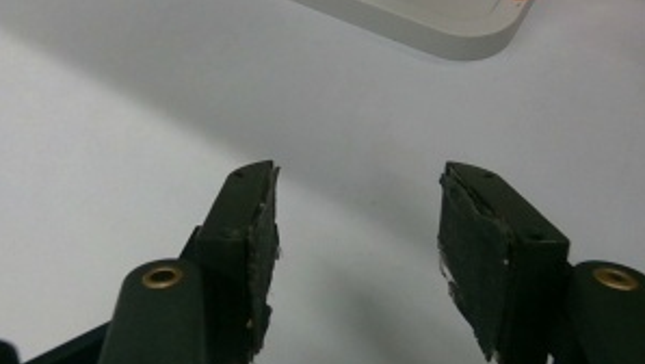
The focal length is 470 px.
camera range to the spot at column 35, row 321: 132 mm
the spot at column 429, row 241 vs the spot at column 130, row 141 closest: The spot at column 429, row 241
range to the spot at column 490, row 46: 171 mm
